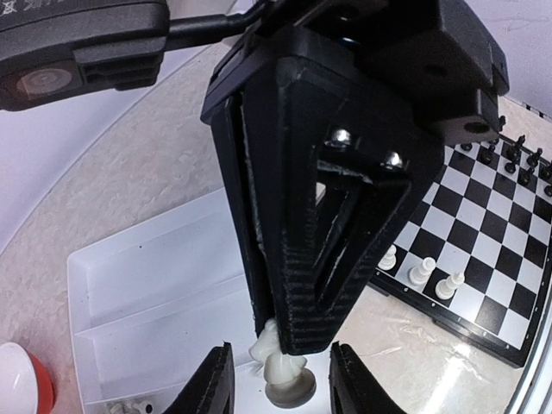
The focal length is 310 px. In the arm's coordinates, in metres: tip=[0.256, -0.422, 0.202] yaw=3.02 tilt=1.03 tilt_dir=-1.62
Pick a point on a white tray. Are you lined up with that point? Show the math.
White tray: pixel (159, 295)
Going straight down, the gripper lands at: (280, 358)
Gap right in the image ≈ -0.159 m
Gap up in the image ≈ 0.081 m
Image right, in the arm's axes = (cos(yaw), sin(yaw)) = (cos(3.02), sin(3.02)) = (-0.993, 0.121)
Image up, in the arm's axes = (-sin(yaw), cos(yaw)) = (-0.121, -0.993)
Move = gap right × image right + gap up × image up = -0.159 × (-0.993, 0.121) + 0.081 × (-0.121, -0.993) = (0.148, -0.100) m
New position = tip + move = (0.256, -0.422) + (0.148, -0.100) = (0.404, -0.522) m
Length of the move = √(0.148² + (-0.100)²) = 0.179 m
Lined up (within 0.02 m)? 0.179 ≥ 0.02, so no
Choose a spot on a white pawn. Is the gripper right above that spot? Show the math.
White pawn: pixel (418, 275)
Going straight down, the gripper lands at: (280, 358)
Gap right in the image ≈ 0.109 m
Gap up in the image ≈ 0.074 m
Image right, in the arm's axes = (cos(yaw), sin(yaw)) = (cos(3.02), sin(3.02)) = (-0.993, 0.121)
Image up, in the arm's axes = (-sin(yaw), cos(yaw)) = (-0.121, -0.993)
Move = gap right × image right + gap up × image up = 0.109 × (-0.993, 0.121) + 0.074 × (-0.121, -0.993) = (-0.117, -0.060) m
New position = tip + move = (0.256, -0.422) + (-0.117, -0.060) = (0.139, -0.482) m
Length of the move = √((-0.117)² + (-0.060)²) = 0.131 m
Lined up (within 0.02 m)? 0.131 ≥ 0.02, so no
